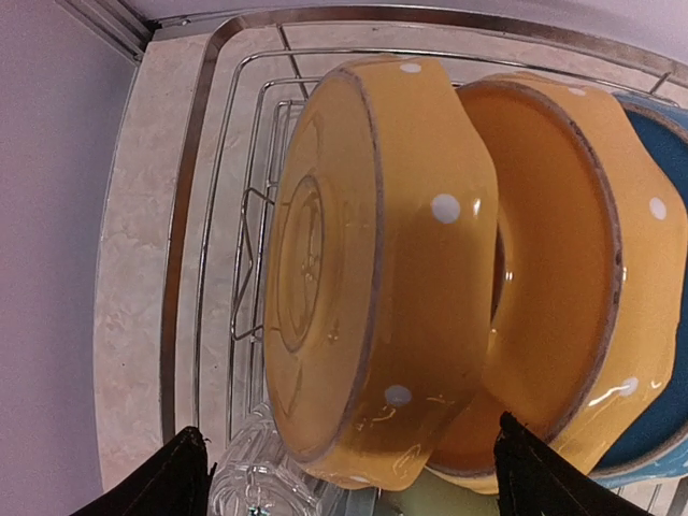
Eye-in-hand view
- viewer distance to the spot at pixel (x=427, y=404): 90mm
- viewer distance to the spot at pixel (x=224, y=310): 287mm
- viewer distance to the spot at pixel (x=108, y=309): 304mm
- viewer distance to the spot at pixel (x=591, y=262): 90mm
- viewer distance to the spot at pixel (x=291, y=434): 143mm
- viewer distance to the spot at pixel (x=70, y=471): 290mm
